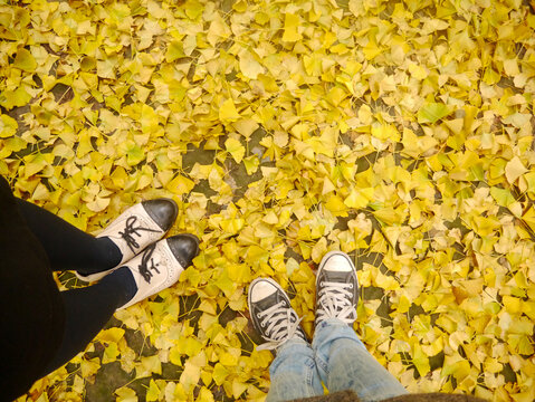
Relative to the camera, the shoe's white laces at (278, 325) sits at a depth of 858 mm.
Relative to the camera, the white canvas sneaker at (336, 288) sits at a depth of 861 mm.
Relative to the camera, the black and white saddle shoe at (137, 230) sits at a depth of 882 mm.
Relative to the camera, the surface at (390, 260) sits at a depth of 890 mm.
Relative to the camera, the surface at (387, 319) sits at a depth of 888 mm.
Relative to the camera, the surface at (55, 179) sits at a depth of 903 mm.
